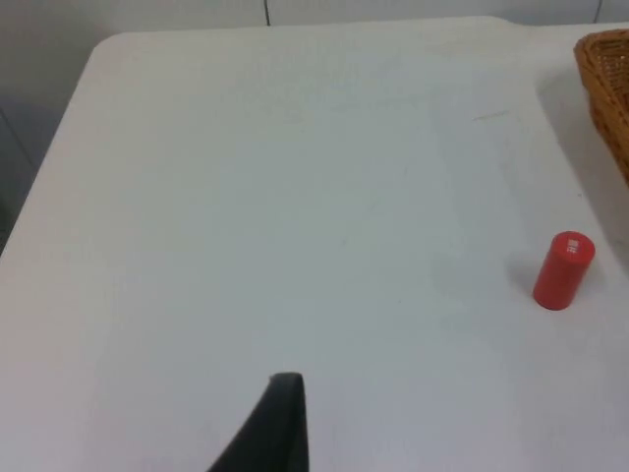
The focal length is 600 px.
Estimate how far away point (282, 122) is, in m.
0.63
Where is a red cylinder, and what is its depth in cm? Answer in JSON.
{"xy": [571, 253], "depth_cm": 42.4}
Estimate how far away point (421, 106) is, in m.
0.64
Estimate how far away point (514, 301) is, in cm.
46.9
